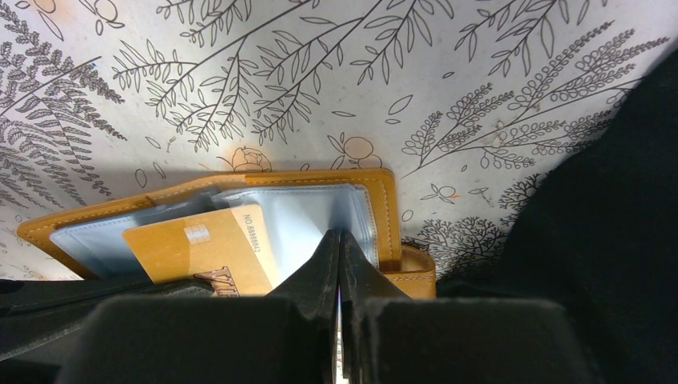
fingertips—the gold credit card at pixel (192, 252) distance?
about 65 mm
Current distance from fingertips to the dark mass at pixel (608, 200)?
about 95 mm
